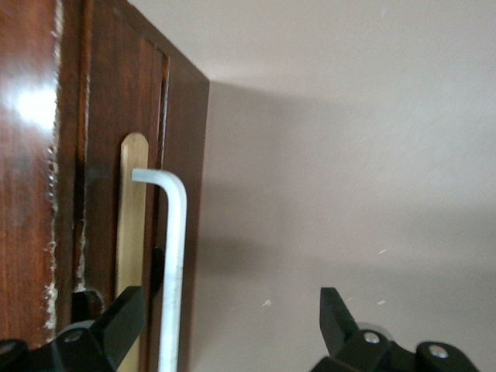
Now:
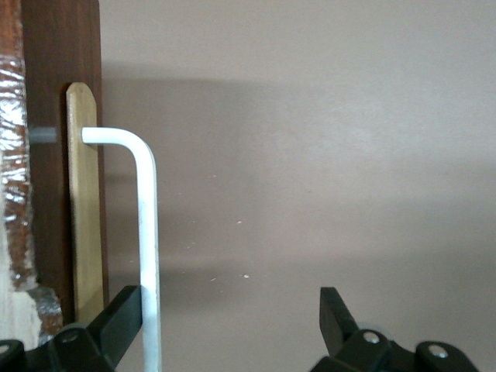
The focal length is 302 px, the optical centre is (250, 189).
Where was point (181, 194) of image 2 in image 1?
[330, 219]
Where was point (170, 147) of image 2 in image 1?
[326, 176]
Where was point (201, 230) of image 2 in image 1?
[344, 254]
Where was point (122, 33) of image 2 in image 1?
[298, 70]
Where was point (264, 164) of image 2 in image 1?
[414, 202]
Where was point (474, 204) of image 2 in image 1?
out of view
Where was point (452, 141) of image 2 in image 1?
out of view
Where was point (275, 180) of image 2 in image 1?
[423, 218]
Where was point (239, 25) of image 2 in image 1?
[410, 66]
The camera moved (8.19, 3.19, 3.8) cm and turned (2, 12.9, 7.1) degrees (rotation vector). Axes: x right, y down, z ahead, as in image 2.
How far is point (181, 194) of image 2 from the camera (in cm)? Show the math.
In image 1: (330, 219)
Lens distortion: small
Corrected for the turn = (330, 219) rotated by (-2, -12.9, -7.1) degrees = (264, 223)
Shift in x = 264 - 181 = 83 px
Pixels from centre = 264 - 250 = 14 px
Depth = (focal length * move right - pixels from centre * move ahead) / shift = (302 * 8.19 - 14 * 3.8) / 83 = (2473.38 - 53.2) / 83 = 2420.18 / 83 = 29.2 cm
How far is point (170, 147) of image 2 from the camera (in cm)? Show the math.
In image 1: (326, 176)
Lens distortion: small
Corrected for the turn = (326, 176) rotated by (-2, -12.9, -7.1) degrees = (255, 182)
Shift in x = 255 - 170 = 85 px
Pixels from centre = 255 - 250 = 5 px
Depth = (focal length * move right - pixels from centre * move ahead) / shift = (302 * 8.19 - 5 * 3.8) / 85 = (2473.38 - 19) / 85 = 2454.38 / 85 = 28.9 cm
